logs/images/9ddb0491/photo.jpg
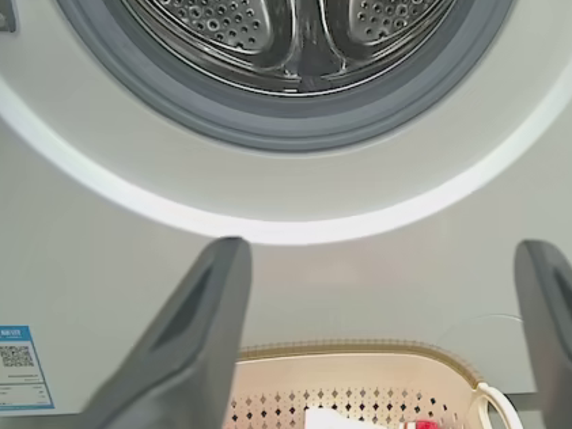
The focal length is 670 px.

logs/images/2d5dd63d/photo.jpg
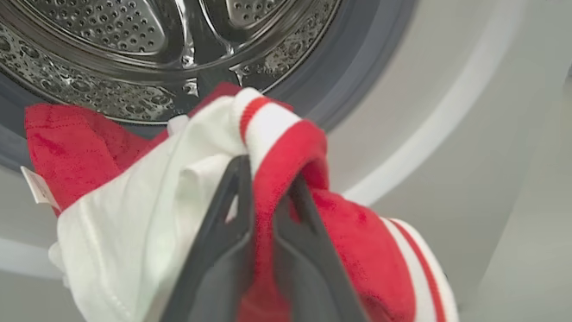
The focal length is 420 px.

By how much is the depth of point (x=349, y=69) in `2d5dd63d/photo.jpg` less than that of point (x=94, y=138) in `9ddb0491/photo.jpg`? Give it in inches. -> 8.8 inches
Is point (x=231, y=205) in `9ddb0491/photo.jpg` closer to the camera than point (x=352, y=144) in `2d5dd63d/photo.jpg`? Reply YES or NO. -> NO
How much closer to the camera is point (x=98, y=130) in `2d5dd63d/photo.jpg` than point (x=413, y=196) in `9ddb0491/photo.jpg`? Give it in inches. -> 9.4 inches
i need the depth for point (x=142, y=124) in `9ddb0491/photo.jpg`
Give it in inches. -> 19.9 inches
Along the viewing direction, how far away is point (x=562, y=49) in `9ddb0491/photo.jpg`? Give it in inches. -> 18.2 inches
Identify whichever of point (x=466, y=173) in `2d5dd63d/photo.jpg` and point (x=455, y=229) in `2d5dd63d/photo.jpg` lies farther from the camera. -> Point (x=455, y=229) in `2d5dd63d/photo.jpg`
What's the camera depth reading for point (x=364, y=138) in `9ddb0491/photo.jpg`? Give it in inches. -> 19.8 inches
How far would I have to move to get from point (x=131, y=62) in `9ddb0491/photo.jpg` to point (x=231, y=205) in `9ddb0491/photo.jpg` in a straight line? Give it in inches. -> 5.2 inches
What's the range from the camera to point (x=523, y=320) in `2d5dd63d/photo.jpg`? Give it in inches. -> 21.7 inches
